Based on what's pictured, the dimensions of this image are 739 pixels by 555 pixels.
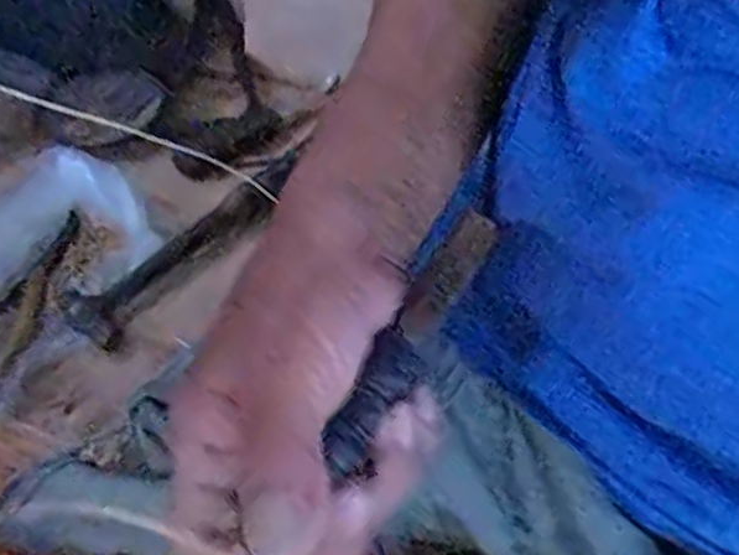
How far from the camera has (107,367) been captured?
1.667 ft

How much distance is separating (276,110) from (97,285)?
23.1 centimetres

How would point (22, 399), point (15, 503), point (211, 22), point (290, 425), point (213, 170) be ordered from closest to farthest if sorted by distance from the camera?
1. point (290, 425)
2. point (15, 503)
3. point (22, 399)
4. point (213, 170)
5. point (211, 22)

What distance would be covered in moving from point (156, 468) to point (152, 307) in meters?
0.196

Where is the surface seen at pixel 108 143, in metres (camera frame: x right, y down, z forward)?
(-0.193, -0.099, 0.627)

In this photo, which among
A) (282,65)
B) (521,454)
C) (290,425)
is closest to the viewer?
(290,425)

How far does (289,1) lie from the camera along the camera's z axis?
0.705 meters

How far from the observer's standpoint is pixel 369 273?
28.3cm

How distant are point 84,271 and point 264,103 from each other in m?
0.224

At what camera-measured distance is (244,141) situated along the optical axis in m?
0.683

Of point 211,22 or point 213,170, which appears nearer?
point 213,170

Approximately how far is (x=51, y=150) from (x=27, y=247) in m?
0.071

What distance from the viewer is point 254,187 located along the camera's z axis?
0.590 metres

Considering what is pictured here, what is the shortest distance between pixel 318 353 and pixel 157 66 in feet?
1.806

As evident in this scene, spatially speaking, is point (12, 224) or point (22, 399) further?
point (12, 224)

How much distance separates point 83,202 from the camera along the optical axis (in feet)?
1.883

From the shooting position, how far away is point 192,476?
261 millimetres

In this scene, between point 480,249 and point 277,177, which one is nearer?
point 480,249

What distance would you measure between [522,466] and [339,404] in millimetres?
94

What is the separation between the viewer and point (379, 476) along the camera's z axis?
0.264 m

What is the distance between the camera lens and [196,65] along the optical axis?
30.74 inches

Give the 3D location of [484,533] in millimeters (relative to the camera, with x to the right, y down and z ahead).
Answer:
(44, 98, 331)

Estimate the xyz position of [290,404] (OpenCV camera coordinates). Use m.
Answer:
(-0.024, 0.039, 0.261)
